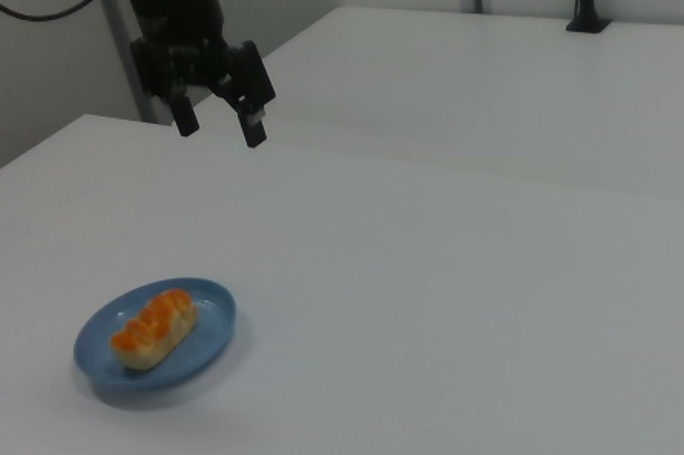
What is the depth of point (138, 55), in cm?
90.8
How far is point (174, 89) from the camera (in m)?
0.91
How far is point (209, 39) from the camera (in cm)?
84.9
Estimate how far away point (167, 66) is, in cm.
88.2
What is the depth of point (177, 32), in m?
0.83
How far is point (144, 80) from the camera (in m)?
0.93
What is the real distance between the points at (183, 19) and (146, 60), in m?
0.10
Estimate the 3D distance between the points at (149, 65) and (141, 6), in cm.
9.9
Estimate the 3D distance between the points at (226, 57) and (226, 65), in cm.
2.2
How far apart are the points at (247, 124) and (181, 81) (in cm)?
7.9
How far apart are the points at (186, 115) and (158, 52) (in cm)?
7.6
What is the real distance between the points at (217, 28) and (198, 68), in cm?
4.1
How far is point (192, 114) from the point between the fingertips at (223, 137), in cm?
4.7
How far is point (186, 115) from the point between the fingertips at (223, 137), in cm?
4.8
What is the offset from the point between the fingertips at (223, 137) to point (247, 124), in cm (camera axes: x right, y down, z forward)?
3.4, -0.8, -4.3
